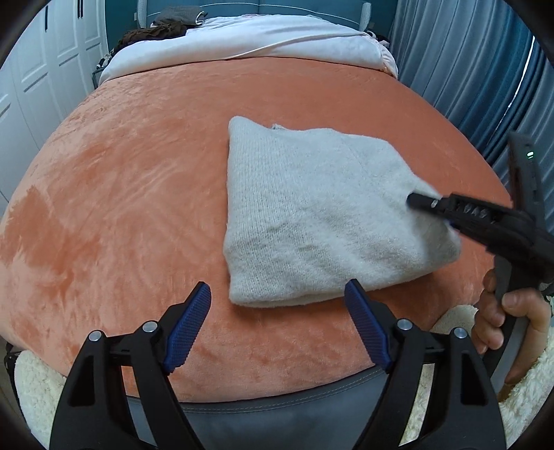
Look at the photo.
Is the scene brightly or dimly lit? Brightly
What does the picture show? A folded grey cloth item lies on an orange bedspread, with black gripper jaws in front and a hand holding another black gripper at the right.
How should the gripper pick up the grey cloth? Pinch a folded edge gently and lift slowly so it doesn't unfold or snag.
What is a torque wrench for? It tightens a bolt or nut to a set torque.
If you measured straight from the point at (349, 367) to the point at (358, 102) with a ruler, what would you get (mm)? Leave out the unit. 613
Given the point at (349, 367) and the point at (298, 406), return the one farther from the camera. point at (349, 367)
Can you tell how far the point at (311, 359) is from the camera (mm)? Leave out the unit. 170
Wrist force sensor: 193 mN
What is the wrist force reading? 193 mN
